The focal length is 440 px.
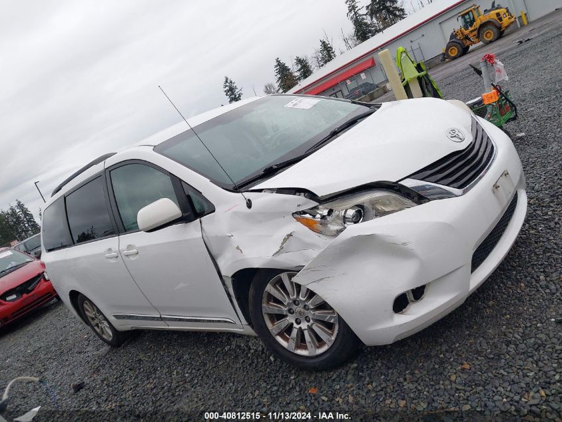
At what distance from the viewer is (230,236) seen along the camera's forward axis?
8.82 feet

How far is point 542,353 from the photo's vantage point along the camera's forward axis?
7.24 ft

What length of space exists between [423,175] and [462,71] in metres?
17.8

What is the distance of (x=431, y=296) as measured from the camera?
2288 millimetres

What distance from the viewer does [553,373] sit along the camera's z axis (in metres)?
2.07

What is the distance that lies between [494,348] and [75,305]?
14.0 feet

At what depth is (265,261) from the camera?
2.53 m

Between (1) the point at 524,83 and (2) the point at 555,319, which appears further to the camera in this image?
(1) the point at 524,83

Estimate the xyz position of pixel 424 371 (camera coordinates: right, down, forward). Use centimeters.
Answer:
(79, 88, 244)

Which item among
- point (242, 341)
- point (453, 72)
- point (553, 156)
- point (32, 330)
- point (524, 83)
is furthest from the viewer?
point (453, 72)

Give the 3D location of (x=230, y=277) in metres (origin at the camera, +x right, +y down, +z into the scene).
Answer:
(-0.32, 0.42, 2.79)

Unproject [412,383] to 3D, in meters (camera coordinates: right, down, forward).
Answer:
(0.71, 0.93, 2.39)

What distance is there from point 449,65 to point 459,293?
84.7 ft

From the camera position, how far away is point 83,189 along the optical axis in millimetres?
4182

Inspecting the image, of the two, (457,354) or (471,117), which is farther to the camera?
(471,117)

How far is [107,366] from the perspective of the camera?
4.53 metres

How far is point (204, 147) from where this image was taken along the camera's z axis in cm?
322

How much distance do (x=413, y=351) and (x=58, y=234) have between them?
3.84m

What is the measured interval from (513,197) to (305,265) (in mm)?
1422

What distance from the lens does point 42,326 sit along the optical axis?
25.7ft

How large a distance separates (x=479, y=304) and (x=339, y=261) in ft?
3.47

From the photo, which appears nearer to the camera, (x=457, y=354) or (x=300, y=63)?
(x=457, y=354)

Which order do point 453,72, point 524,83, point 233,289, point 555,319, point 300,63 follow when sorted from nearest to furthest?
point 555,319 < point 233,289 < point 524,83 < point 453,72 < point 300,63
